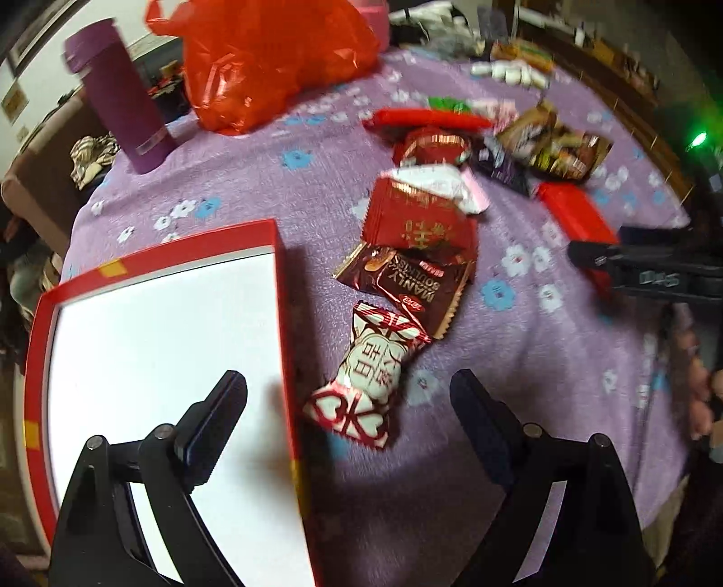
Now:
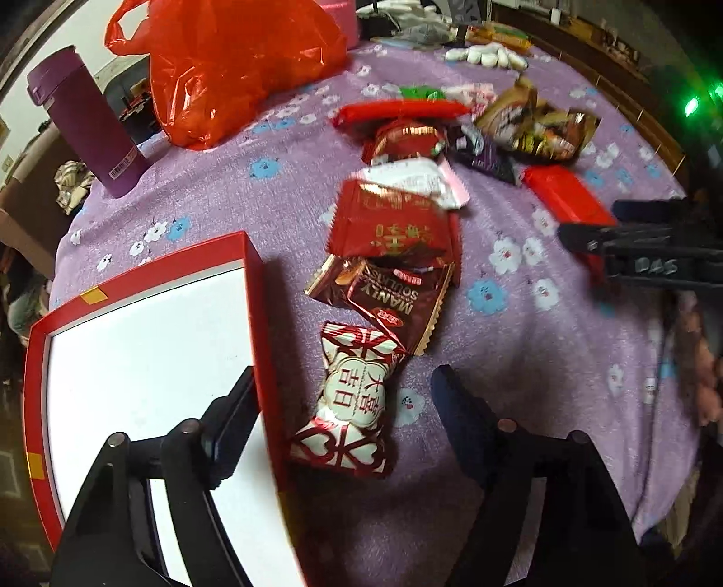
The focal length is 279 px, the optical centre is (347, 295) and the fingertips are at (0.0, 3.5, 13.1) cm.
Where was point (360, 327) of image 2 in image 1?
[389, 311]
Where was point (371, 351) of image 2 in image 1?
[395, 333]
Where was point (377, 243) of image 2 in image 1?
[406, 236]
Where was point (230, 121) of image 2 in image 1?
[263, 111]
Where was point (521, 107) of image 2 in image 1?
[540, 127]
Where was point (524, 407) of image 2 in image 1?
[525, 397]
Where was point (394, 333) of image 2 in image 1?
[417, 318]
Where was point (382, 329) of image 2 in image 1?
[407, 314]
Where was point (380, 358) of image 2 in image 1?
[402, 340]
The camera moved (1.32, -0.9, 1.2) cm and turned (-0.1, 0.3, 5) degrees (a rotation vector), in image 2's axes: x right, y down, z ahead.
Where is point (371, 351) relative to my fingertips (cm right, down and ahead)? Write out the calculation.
Match in image 1: (395, 333)
Lens distortion: small
Without the rotation = (395, 333) rotated by (0.1, -0.3, -5) degrees = (397, 328)
Shift in x = 397 - 371 = 26 px
Pixels from centre = 397 - 347 = 50 px
Depth = (focal length * move right - pixels from centre * move ahead) / shift = (279 * 1.32 - 50 * 1.2) / 26 = (368.28 - 60) / 26 = 308.28 / 26 = 11.9 cm
Right of the camera = (x - centre x) * depth / focal length = (371 - 347) * 11.9 / 279 = 1.0 cm
Down from the camera = (y - centre y) * depth / focal length = (351 - 295) * 11.9 / 279 = 2.4 cm
From the fingertips = (right, down, depth) - fingertips = (1.0, 2.4, 11.9) - (0.0, 3.5, 13.1) = (1.0, -1.1, -1.2) cm
Is that point where the fingertips would close? maybe
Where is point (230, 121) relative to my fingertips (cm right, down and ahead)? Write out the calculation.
Match in image 1: (263, 111)
Lens distortion: too large to triangulate
Depth by eye ≈ 22.8 cm
Right of the camera ≈ -12.1 cm
Down from the camera ≈ -18.0 cm
From the fingertips = (right, down, depth) - fingertips = (-12.1, -18.0, 22.8) - (0.0, 3.5, 13.1) = (-12.1, -21.5, 9.7) cm
Is that point where the fingertips would close? no
